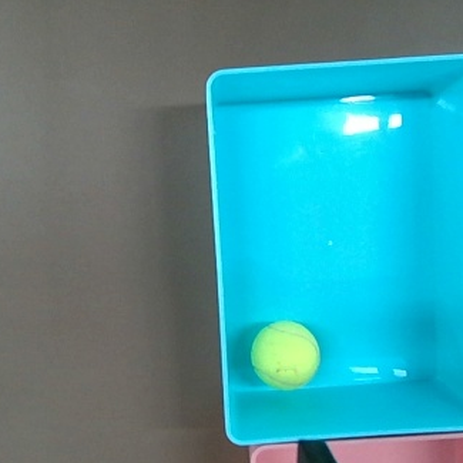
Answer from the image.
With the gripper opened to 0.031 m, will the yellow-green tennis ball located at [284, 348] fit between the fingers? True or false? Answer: false
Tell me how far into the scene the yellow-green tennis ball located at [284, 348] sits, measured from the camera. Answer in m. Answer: 0.514
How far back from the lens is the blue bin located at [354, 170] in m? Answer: 0.556
